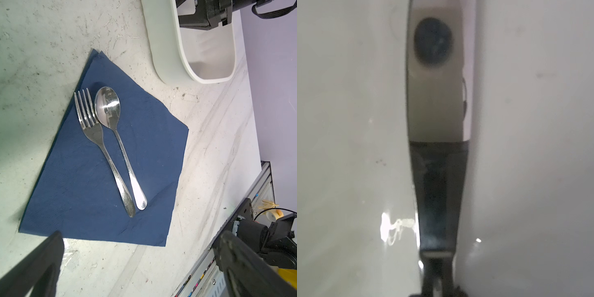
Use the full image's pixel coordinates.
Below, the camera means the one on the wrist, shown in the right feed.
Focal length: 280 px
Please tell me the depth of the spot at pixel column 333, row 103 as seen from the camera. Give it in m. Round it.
about 0.08 m
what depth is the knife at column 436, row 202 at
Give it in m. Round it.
about 0.08 m
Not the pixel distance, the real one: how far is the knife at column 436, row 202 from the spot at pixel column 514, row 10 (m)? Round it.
about 0.05 m
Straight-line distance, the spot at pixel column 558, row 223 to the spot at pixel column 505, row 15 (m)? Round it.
about 0.05 m
